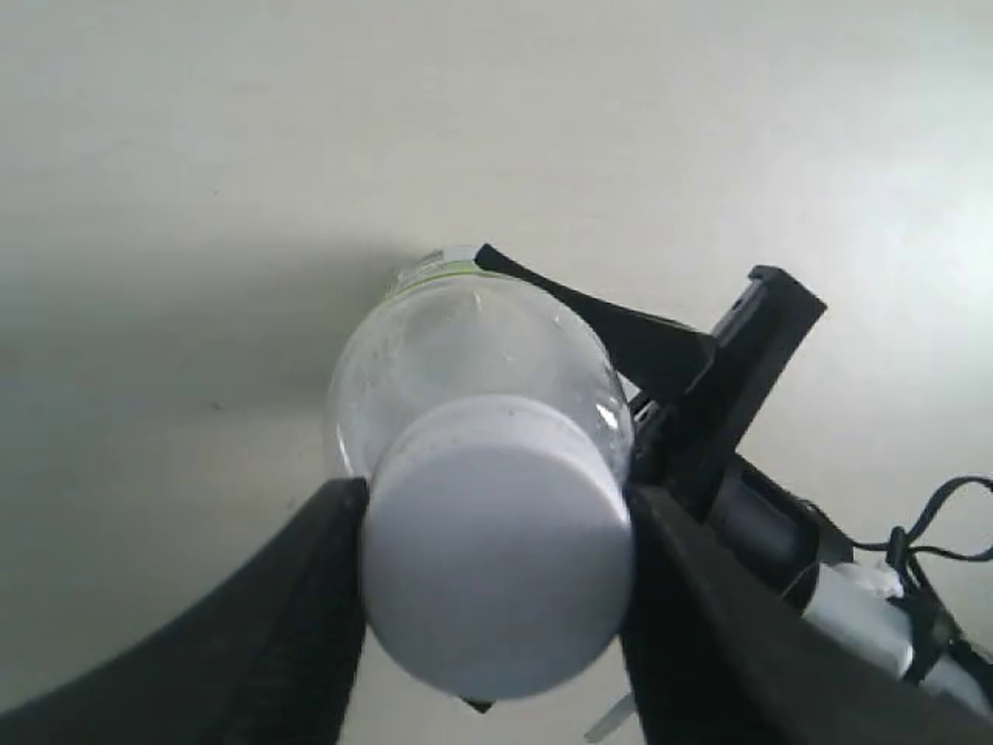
> whats the distance gripper tips -> the bottle at x=477, y=407
About 2.6 cm from the bottle at x=477, y=407.
